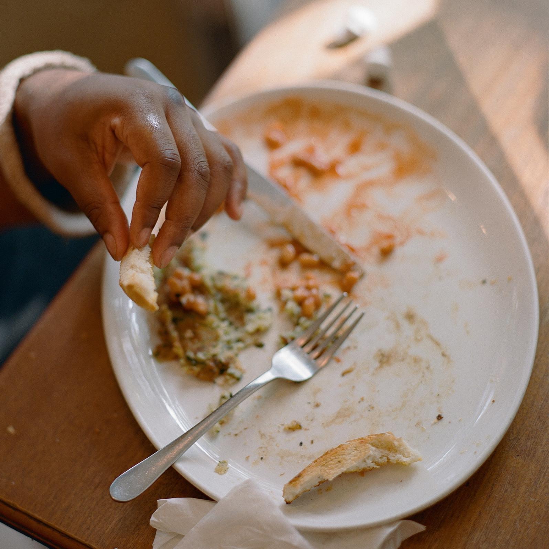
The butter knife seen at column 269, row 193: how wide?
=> 0.020 metres
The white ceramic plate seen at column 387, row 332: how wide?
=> 0.273 metres
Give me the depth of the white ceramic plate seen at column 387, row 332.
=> 0.421 metres
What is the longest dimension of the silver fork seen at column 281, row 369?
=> 0.189 metres
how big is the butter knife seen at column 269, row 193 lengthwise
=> 0.223 metres
